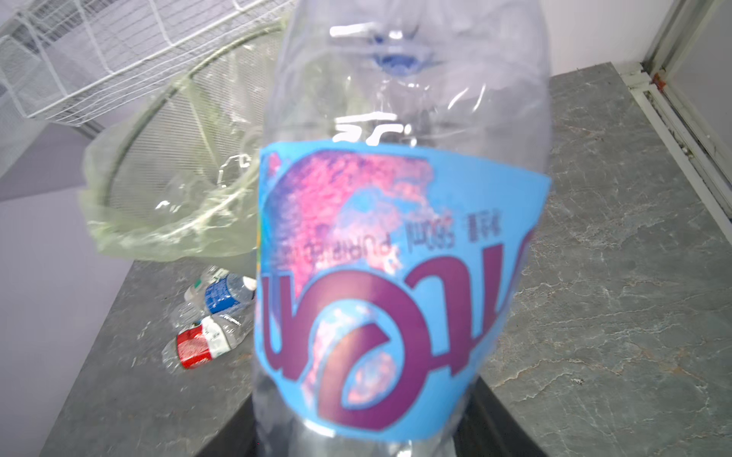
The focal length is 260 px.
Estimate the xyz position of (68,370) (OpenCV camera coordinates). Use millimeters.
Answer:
(-648, 303, 551)

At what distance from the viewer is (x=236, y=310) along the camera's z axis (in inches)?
17.18

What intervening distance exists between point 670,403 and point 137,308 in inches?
35.29

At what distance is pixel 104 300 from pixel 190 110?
59.2cm

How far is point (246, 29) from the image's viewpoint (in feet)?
1.01

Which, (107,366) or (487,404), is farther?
(107,366)

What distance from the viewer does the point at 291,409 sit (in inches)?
2.39

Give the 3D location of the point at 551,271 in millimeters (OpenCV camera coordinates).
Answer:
(239, 64, 339)

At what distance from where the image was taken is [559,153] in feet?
1.34

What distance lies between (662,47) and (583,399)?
0.53m

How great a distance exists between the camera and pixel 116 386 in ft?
1.65

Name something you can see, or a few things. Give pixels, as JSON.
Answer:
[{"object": "bottle", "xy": [399, 277]}]

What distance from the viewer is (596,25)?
0.42 metres

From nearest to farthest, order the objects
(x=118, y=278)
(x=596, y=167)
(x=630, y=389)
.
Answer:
(x=630, y=389), (x=596, y=167), (x=118, y=278)

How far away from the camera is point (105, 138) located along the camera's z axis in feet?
0.92

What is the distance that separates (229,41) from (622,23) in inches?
23.46

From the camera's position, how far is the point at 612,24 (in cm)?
41.7

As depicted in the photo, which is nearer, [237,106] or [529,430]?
[529,430]
